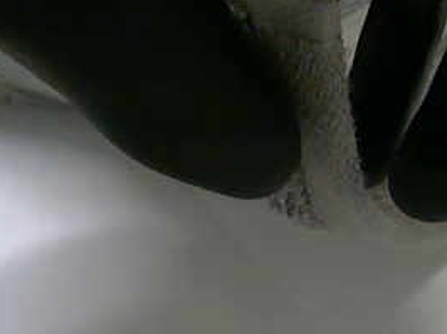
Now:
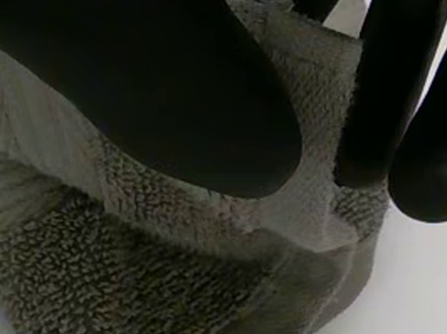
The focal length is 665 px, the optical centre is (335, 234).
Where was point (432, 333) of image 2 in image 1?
out of view
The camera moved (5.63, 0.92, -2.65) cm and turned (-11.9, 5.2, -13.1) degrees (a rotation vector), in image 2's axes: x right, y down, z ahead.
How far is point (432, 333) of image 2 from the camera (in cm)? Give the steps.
Same point in image 1: out of view, so can't triangulate
Estimated depth ≈ 28.1 cm
